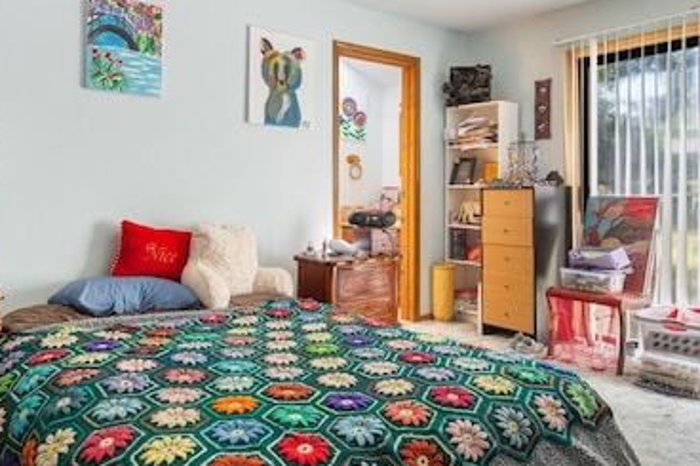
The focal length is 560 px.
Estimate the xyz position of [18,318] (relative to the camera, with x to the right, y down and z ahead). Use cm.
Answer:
(-152, 39, 248)

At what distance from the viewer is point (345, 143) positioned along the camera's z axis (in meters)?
5.90

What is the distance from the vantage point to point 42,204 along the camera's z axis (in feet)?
9.46

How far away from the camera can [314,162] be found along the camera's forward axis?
4.14 m

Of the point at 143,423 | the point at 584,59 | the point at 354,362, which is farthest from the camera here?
the point at 584,59

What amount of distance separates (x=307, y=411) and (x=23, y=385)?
909 millimetres

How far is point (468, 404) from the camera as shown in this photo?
159 cm

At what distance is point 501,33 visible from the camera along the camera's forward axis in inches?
194

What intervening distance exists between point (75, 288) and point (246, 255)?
100cm

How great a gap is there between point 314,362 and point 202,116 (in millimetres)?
2151

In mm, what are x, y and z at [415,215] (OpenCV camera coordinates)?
(551, -161, 4876)

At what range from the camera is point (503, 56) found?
193 inches

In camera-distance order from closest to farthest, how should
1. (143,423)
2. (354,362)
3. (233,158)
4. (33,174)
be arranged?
(143,423)
(354,362)
(33,174)
(233,158)

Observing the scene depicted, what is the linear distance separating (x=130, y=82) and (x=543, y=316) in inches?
132

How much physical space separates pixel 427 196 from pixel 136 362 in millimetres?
3505

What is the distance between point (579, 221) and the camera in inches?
178

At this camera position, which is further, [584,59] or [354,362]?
[584,59]

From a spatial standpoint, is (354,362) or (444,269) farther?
(444,269)

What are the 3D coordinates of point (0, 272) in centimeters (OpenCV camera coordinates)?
(-181, 20, 278)

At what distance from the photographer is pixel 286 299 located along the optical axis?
3.09 metres

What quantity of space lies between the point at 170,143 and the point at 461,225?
8.93 feet

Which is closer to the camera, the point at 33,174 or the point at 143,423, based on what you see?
the point at 143,423

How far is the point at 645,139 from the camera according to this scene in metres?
4.09
